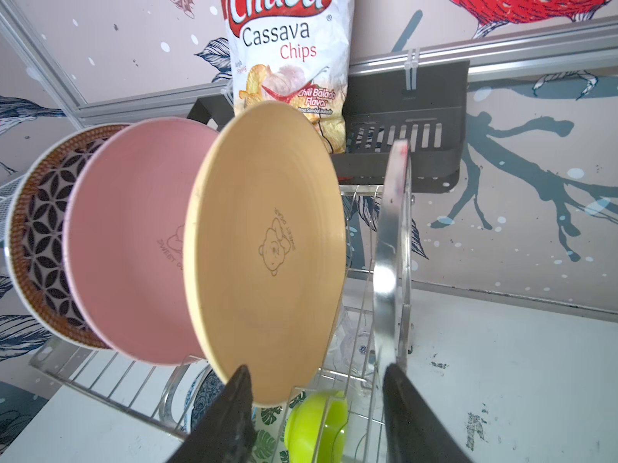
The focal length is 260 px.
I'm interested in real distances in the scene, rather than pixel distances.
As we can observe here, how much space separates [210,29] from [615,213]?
668mm

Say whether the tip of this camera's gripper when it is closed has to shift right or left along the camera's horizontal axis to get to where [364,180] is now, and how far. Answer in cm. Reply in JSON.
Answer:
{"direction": "right", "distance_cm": 6.1}

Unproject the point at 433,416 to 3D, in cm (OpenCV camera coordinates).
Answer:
(3.2, 4.5, 6.7)

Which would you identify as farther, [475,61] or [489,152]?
[489,152]

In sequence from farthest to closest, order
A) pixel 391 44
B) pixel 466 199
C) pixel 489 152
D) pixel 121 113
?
1. pixel 121 113
2. pixel 466 199
3. pixel 489 152
4. pixel 391 44

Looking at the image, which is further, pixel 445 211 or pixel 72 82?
pixel 72 82

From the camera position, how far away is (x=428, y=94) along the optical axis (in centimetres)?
31.3

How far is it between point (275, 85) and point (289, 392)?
30.4 centimetres

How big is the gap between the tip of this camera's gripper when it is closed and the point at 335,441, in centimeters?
31.3

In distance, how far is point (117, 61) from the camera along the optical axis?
52.5 cm

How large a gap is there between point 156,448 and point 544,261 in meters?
0.758

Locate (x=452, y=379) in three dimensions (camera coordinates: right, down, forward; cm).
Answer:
(24.1, 23.3, 43.1)

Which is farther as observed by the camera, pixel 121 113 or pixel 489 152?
pixel 121 113

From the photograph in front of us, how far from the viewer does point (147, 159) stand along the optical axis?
0.696ft

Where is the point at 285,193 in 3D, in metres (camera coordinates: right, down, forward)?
(-0.019, -0.030, 0.219)

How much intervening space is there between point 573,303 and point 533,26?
47.2 centimetres

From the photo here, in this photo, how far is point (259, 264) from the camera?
0.630 ft

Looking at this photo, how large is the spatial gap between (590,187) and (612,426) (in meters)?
0.311

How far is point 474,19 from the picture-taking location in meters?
0.293

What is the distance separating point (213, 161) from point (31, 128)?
2.401 feet

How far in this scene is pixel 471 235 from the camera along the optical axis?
48.2 cm

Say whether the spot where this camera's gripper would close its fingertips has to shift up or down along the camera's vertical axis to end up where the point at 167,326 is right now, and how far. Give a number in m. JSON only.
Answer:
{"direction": "down", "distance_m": 0.025}

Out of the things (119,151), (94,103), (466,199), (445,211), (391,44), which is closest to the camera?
(119,151)

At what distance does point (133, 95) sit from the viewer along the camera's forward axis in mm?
564

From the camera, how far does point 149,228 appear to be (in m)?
0.222

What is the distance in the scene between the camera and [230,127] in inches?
5.42

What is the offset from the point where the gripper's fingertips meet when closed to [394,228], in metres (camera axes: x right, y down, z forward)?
(0.044, -0.050, 0.045)
